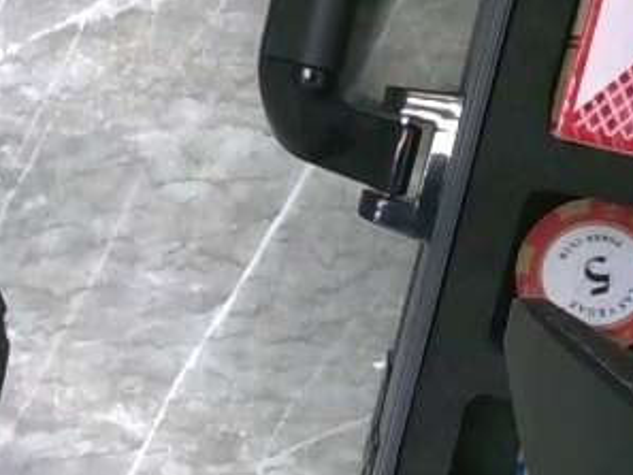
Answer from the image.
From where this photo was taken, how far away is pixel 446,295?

It's 0.224 m away.

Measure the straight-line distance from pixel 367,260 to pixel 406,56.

roughly 0.061 m

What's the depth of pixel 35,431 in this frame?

Somewhere near 0.298 m.

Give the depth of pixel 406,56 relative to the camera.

Somewhere near 0.264 m.

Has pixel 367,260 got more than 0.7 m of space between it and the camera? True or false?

False

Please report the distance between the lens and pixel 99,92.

0.276 m.

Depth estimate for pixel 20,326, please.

It's about 0.291 m away.

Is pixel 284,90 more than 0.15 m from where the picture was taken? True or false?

True

